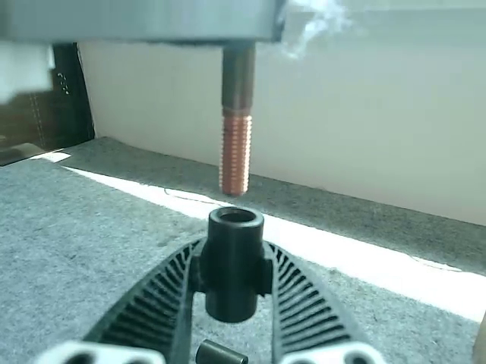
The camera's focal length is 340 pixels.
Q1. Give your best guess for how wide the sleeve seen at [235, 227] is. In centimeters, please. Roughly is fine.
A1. 2 centimeters.

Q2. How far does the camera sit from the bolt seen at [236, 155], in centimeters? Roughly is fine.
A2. 11 centimeters.

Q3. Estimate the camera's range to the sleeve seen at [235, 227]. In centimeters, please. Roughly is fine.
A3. 11 centimeters.

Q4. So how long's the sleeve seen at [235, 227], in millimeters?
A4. 40 millimeters.

